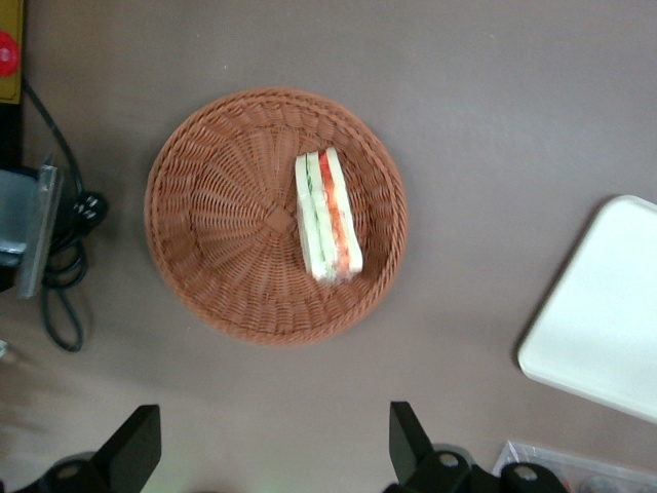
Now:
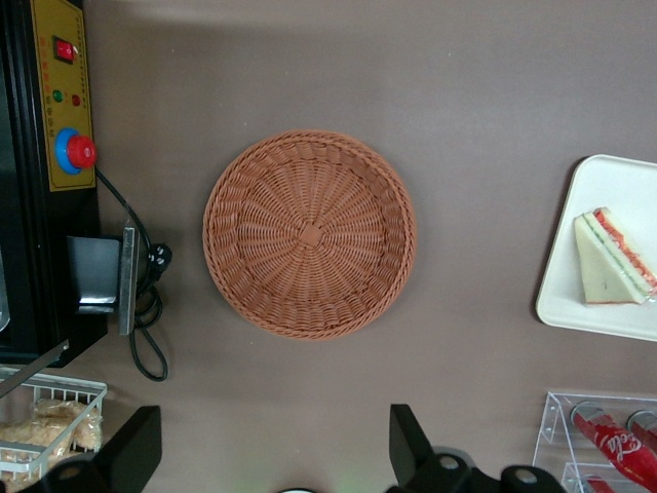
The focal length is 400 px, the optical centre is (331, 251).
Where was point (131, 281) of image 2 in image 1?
[44, 233]
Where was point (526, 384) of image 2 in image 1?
[486, 430]
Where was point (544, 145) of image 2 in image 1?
[574, 172]
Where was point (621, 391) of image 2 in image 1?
[584, 456]
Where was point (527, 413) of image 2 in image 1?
[480, 460]
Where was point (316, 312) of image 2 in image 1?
[269, 310]
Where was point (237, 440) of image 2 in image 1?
hidden
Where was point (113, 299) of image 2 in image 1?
[21, 249]
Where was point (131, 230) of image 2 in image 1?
[50, 170]
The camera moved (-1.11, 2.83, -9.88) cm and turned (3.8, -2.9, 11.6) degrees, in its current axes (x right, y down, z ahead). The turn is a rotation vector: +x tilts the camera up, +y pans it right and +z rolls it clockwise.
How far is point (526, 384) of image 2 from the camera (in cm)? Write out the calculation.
In image 1: (486, 430)
Lens distortion: small
Corrected for the turn = (486, 430) rotated by (-3.8, 2.9, -11.6) degrees = (553, 428)
Parallax in y = 428 − 384 = 44 px
Pixels from centre = 428 − 251 = 177 px
Depth = (focal length × move down − pixels from centre × move ahead) ÷ parallax = (400 × 2.83 − 177 × (-9.88)) ÷ 44 = (1132 − (-1748.76)) ÷ 44 = 2880.76 ÷ 44 = 65.5 cm
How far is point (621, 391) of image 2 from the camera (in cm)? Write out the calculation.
In image 1: (584, 456)
Lens distortion: small
Corrected for the turn = (584, 456) rotated by (-3.8, 2.9, -11.6) degrees = (665, 437)
Parallax in y = 437 − 391 = 46 px
Pixels from centre = 437 − 251 = 186 px
Depth = (focal length × move down − pixels from centre × move ahead) ÷ parallax = (400 × 2.83 − 186 × (-9.88)) ÷ 46 = (1132 − (-1837.68)) ÷ 46 = 2969.68 ÷ 46 = 64.6 cm
